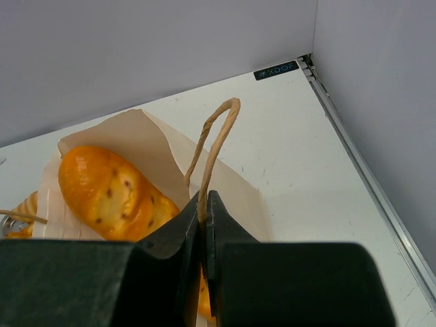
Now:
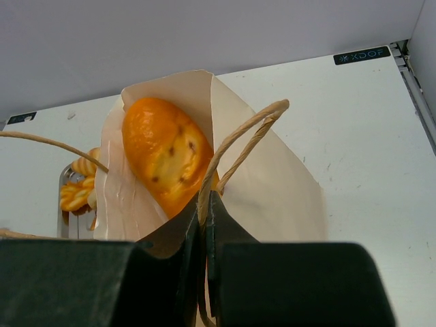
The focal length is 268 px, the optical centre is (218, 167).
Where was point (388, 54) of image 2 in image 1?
[297, 67]
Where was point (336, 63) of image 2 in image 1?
[257, 79]
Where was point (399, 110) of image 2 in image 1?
[313, 114]
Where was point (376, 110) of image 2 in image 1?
[295, 117]
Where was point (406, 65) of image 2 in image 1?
[312, 74]
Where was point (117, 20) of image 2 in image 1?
[39, 61]
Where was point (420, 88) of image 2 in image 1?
[327, 93]
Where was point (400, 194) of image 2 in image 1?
[323, 187]
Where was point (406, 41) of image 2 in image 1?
[309, 54]
